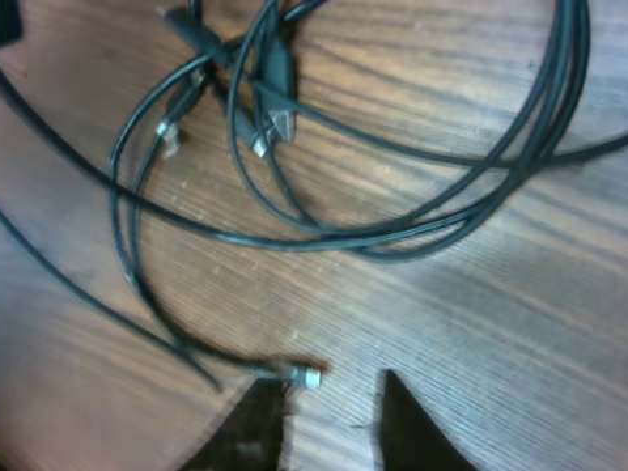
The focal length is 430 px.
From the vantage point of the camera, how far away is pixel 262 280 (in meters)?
0.212

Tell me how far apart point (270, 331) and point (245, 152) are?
3.50 inches

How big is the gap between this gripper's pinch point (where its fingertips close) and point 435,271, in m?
0.089

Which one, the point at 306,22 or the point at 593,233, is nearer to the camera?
the point at 593,233

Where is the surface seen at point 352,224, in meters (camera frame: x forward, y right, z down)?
(0.184, 0.017, -0.005)

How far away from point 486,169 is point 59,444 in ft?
1.149

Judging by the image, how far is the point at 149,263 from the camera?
249 mm

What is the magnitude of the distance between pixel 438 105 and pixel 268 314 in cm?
12.5

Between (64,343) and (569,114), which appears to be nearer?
(569,114)

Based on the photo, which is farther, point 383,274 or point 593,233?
point 383,274

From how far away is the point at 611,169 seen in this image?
0.136 meters

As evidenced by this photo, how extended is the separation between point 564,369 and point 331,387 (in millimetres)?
100

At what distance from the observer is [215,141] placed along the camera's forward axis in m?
0.214

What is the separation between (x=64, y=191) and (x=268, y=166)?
15.7 centimetres

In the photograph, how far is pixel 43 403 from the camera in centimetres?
32.4

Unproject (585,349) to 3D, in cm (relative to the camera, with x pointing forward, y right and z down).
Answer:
(14.7, 9.8, 4.1)

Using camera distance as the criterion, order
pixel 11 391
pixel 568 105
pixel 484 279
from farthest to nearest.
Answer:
pixel 11 391
pixel 484 279
pixel 568 105

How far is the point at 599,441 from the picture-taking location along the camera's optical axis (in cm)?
14.8

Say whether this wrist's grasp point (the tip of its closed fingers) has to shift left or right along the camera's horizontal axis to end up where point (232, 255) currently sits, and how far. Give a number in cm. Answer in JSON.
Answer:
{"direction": "left", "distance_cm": 4.6}

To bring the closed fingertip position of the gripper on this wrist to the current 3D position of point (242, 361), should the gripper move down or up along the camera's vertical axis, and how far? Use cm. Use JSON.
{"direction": "down", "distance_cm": 3.2}

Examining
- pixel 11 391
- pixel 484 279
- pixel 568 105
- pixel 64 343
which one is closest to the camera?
pixel 568 105

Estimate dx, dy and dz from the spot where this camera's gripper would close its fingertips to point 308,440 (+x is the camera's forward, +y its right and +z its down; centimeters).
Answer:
(11.7, -0.8, 6.8)

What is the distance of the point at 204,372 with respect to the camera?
23.9 centimetres

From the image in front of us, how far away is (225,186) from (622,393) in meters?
0.187

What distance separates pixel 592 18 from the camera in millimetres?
133

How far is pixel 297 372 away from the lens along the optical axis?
0.683 feet

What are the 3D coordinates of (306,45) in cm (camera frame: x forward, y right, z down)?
(18.3, -0.3, -8.2)
